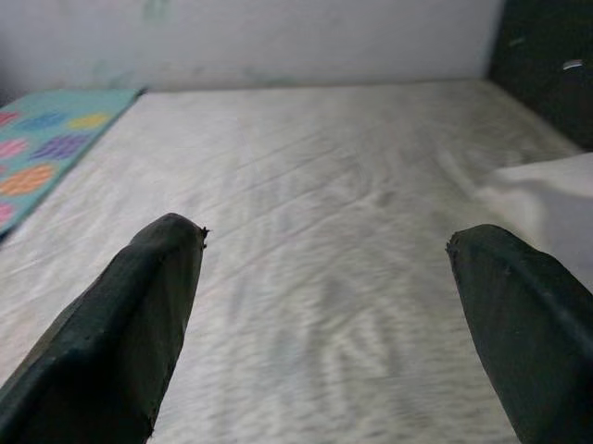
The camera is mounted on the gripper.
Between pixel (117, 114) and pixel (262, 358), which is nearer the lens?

pixel (262, 358)

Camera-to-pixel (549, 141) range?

~97.3cm

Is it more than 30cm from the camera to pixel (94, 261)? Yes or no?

yes

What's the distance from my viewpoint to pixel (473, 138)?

~100.1cm

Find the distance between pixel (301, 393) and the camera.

~47.1cm

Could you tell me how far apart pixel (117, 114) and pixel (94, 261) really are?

~70.7cm

